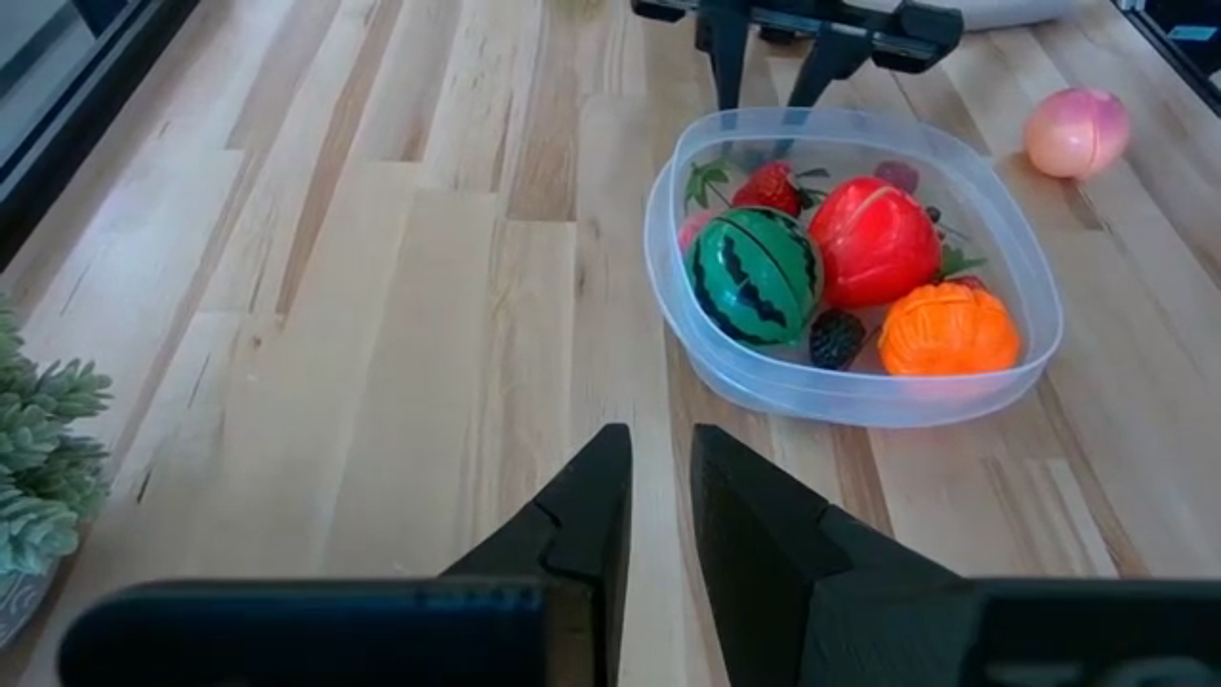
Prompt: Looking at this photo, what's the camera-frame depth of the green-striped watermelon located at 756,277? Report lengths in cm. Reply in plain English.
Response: The depth of the green-striped watermelon located at 756,277 is 23.7 cm.

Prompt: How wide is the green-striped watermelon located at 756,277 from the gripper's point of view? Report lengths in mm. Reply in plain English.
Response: Side to side, the width of the green-striped watermelon located at 756,277 is about 48 mm.

